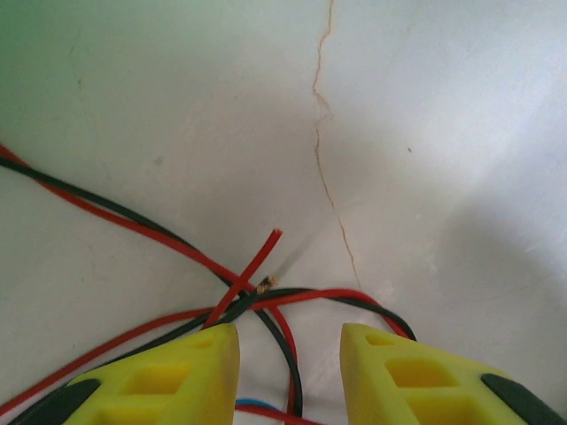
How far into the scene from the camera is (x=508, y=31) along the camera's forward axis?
16.1cm

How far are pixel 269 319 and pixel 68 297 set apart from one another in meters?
0.078

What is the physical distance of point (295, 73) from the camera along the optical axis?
145 mm

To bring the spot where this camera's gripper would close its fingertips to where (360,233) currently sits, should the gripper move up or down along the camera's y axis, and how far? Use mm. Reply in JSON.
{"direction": "up", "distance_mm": 26}

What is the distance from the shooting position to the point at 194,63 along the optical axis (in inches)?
5.43

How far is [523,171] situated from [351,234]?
0.297ft

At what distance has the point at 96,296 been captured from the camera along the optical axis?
0.438 feet

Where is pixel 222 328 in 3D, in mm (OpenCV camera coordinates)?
(-15, 29, 87)

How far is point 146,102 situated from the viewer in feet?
0.444

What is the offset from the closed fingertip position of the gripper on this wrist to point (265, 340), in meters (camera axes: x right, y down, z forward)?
(-0.009, 0.018, 0.051)

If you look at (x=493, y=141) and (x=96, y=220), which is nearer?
(x=96, y=220)

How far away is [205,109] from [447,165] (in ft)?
0.358

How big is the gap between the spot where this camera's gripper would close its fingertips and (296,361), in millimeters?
59

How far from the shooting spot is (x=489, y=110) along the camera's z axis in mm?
160

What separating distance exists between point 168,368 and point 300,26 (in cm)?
13.6

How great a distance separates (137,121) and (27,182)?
46 mm

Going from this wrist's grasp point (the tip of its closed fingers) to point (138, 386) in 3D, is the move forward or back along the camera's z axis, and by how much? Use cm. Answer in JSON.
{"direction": "back", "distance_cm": 2.6}

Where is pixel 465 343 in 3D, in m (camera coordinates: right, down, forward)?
(0.084, 0.061, 0.160)

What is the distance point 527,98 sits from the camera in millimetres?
163

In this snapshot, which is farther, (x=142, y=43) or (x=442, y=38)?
(x=442, y=38)

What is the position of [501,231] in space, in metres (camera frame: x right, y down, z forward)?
(0.102, 0.009, 0.162)

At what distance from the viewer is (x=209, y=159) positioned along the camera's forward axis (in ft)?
0.458

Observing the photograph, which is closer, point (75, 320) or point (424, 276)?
point (75, 320)

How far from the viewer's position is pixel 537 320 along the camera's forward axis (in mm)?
167

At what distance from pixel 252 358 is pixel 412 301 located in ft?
0.244
